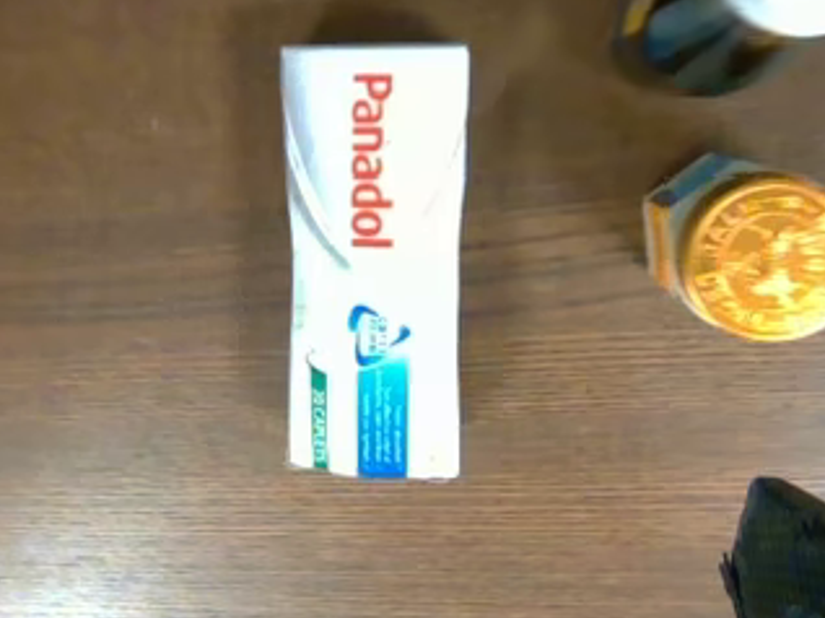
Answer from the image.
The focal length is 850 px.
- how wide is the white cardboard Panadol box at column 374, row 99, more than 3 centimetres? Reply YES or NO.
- YES.
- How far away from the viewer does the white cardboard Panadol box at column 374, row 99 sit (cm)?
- 23 centimetres from the camera.
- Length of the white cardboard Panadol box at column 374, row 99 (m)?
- Around 0.12 metres, longest side.
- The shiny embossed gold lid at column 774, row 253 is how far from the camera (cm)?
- Depth: 19 centimetres.
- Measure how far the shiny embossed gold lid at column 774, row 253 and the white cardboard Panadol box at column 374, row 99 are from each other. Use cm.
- roughly 10 centimetres
